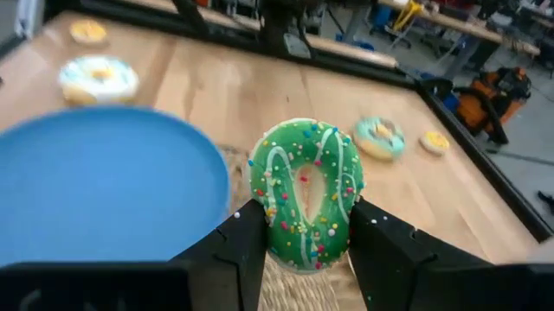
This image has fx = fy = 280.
1. Rebuilding this photo as paper cutout layers, should the small green-iced donut at pixel [305, 165] be placed in front of the small green donut at pixel [377, 134]?
yes
2. If a depth cutoff kept only the closer of the small green-iced donut at pixel [305, 165] and the small green donut at pixel [377, 134], would the small green-iced donut at pixel [305, 165] be kept?
yes
3. For someone behind the camera facing the same way, is the small green donut at pixel [377, 134] on their right-hand side?
yes
